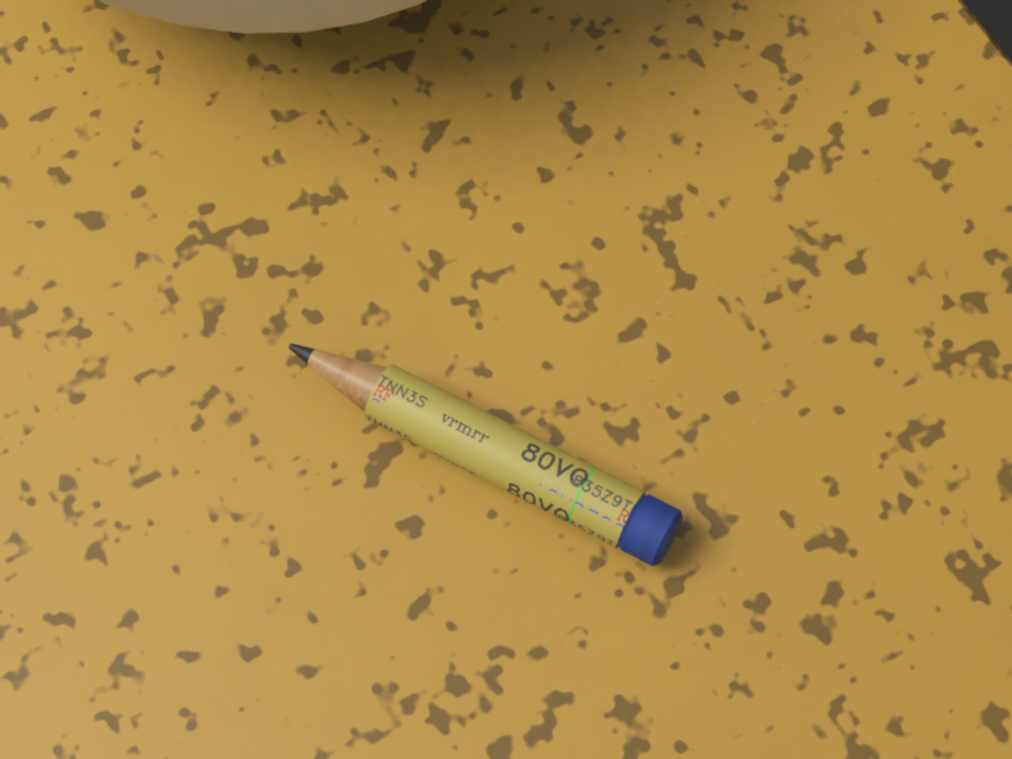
What is the distance between the camera and the marker @ 503,455? Tell me briefly.
It's 464mm away.
Does the point at 550,246 sit beyond the 1000mm mark from the camera?
no
Report the depth value at the point at 498,480. Tell me briefly.
Estimated at 466mm.
How much distance separates the camera from the point at 604,436? Tell me briefly.
Close to 481mm.
